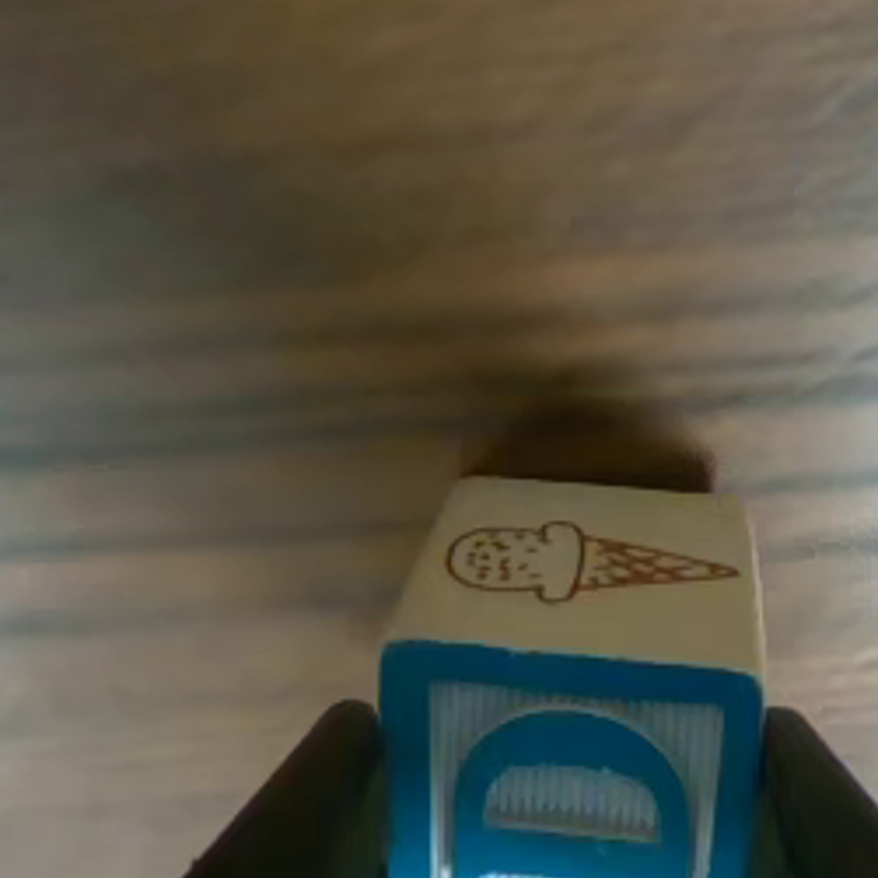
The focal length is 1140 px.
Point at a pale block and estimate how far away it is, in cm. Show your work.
Location: (575, 648)
Endpoints: (382, 705), (755, 736)
Apparent span = sqrt((755 - 382)^2 + (736 - 705)^2) = 374 px
Actual span ≈ 2.8 cm
Distance from the camera = focal length * actual span / apparent span = 1140 * 2.8 / 374 = 8.5 cm
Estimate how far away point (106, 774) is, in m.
0.132
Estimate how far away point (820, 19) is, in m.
0.096
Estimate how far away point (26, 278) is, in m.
0.105
